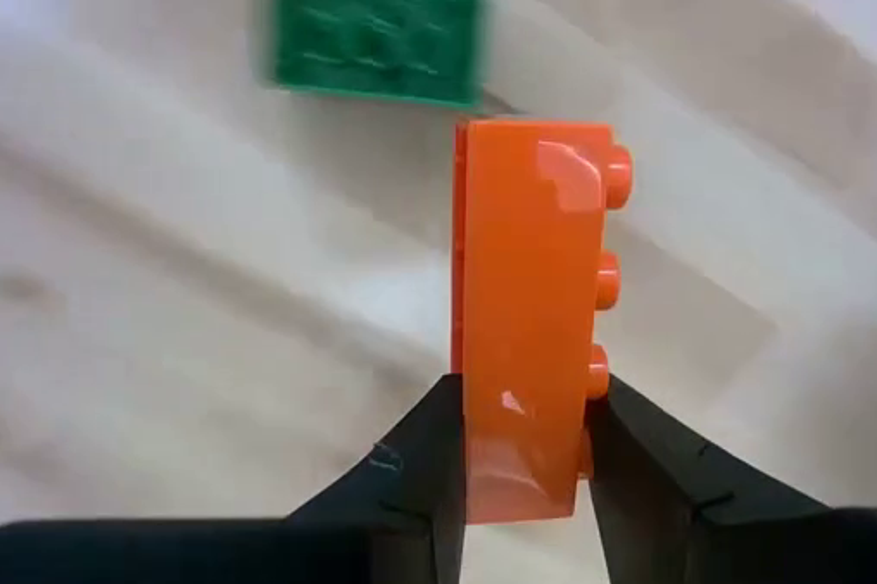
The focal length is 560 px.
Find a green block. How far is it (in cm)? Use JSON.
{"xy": [363, 49], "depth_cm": 16.2}
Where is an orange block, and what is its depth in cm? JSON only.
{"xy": [542, 180], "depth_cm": 7.8}
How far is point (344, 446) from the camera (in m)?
0.222
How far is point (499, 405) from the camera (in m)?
0.089
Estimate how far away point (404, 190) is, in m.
0.194
